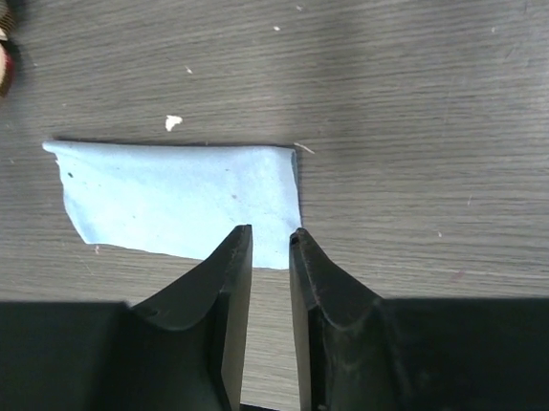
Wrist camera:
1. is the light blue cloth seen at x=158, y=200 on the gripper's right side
no
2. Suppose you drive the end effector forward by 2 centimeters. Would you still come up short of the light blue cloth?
yes
